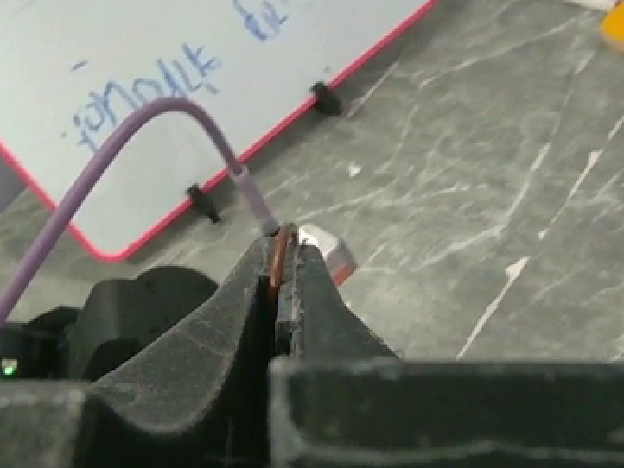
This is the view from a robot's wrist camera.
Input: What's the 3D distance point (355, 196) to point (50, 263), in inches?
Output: Roughly 12.3in.
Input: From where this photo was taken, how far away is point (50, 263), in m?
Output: Estimated at 0.747m.
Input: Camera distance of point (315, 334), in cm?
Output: Maybe 9.5cm.
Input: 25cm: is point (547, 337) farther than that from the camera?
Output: Yes
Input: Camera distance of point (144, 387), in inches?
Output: Depth: 3.0in.
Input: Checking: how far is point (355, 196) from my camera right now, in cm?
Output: I'd say 67.1cm.
